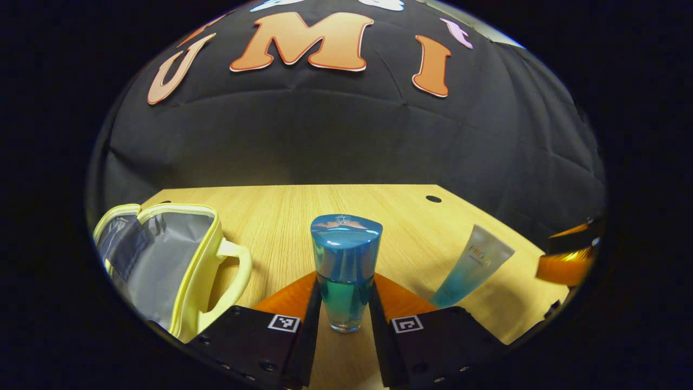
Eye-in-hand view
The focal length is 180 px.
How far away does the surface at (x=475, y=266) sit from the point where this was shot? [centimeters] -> 11.0 cm
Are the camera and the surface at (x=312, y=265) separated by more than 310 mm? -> no
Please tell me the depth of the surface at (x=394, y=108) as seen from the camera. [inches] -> 17.7 in
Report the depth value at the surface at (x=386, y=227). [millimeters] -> 357 mm
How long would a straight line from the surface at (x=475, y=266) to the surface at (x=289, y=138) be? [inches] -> 19.8 in
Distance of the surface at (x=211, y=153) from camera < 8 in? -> no
